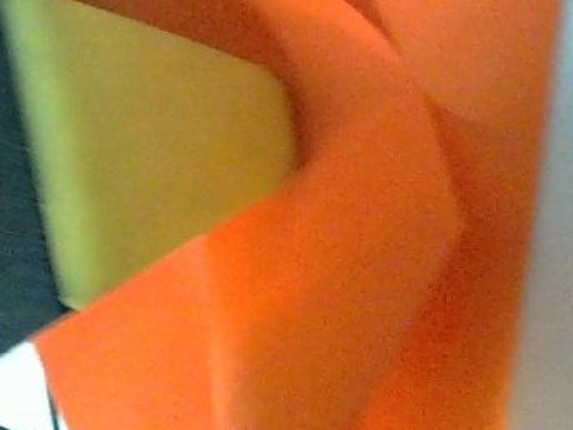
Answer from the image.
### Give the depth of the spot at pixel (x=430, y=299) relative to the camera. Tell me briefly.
Roughly 8.8 cm from the viewpoint.

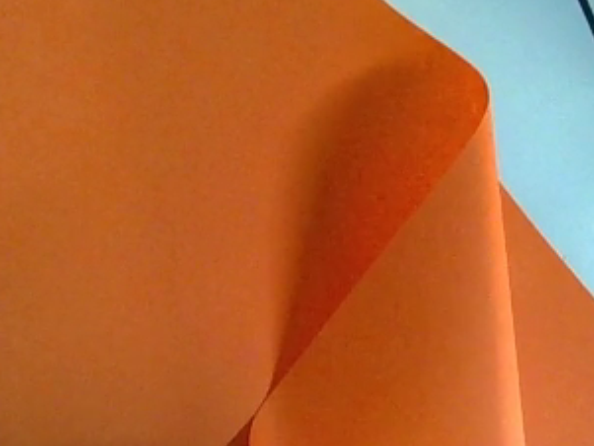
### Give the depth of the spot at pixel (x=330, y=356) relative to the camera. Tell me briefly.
Roughly 10.5 cm from the viewpoint.

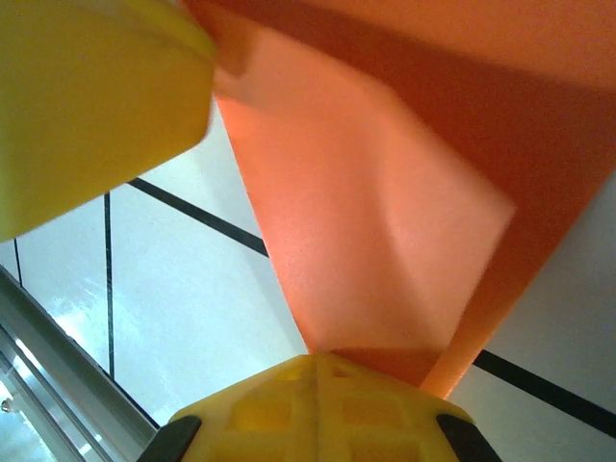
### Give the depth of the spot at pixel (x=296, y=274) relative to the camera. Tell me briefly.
Roughly 9.0 cm from the viewpoint.

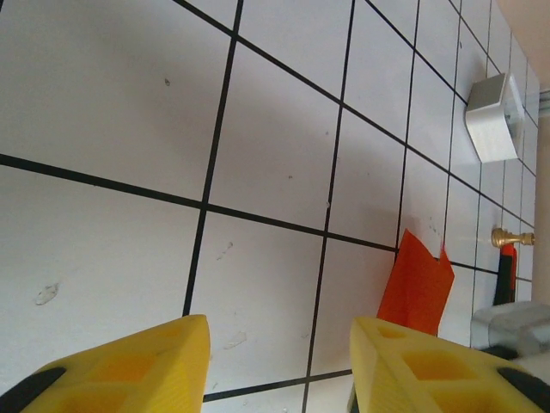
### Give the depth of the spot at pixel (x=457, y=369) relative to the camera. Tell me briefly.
Roughly 6.6 cm from the viewpoint.

